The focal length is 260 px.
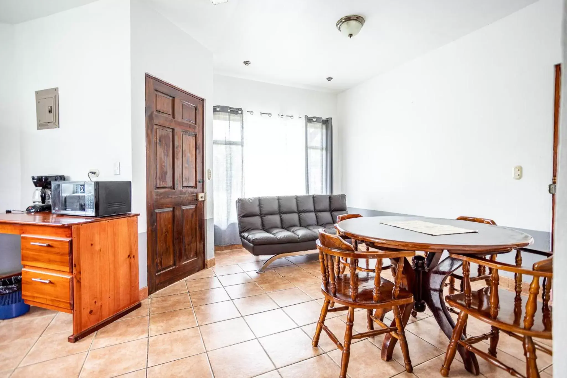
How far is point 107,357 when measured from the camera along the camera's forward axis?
1.67 meters

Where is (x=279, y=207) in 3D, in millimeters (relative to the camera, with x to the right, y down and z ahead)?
(-61, 277, 4004)

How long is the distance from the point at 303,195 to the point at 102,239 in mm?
2810

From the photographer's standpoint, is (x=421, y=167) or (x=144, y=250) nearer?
(x=144, y=250)

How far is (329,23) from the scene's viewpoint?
2.86 metres

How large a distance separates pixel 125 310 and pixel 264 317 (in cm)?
117

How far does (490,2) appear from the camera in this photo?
2.47m

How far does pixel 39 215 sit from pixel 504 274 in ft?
14.4

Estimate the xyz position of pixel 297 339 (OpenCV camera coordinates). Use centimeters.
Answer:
(10, 106, 186)

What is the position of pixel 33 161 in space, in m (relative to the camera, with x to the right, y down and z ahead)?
(-2.53, -0.28, 2.68)

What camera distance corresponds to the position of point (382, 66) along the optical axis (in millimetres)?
3947

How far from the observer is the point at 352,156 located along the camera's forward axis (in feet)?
16.0

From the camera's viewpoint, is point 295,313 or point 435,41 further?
point 435,41

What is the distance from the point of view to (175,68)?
291 cm

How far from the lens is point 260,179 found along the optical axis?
4473 mm

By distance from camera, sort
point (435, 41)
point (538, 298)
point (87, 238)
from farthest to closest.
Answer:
1. point (435, 41)
2. point (538, 298)
3. point (87, 238)

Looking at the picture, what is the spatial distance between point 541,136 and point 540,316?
78.9 inches

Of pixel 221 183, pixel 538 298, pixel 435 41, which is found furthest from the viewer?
pixel 221 183

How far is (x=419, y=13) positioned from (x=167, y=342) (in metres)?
3.65

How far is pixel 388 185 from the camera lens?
412 centimetres

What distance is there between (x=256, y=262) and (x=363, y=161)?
8.26 ft

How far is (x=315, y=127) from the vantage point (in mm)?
4898

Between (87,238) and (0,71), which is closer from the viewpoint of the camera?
(87,238)
